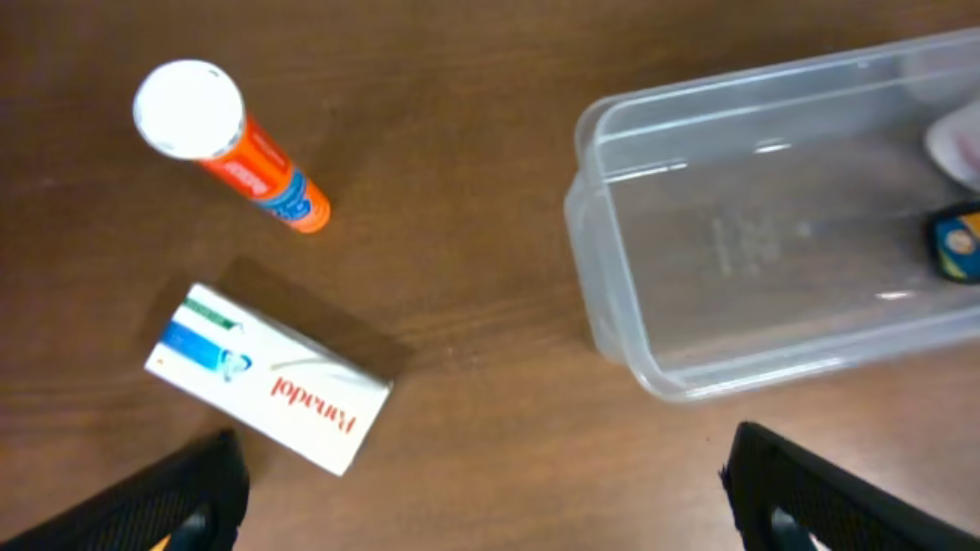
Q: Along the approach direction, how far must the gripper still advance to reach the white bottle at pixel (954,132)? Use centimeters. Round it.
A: 24 cm.
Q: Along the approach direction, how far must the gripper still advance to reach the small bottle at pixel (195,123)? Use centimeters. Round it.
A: 10 cm.
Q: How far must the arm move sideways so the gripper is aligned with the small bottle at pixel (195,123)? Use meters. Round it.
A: I'd say 0.10 m left.
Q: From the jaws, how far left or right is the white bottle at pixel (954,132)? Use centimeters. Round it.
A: It's 29 cm right.
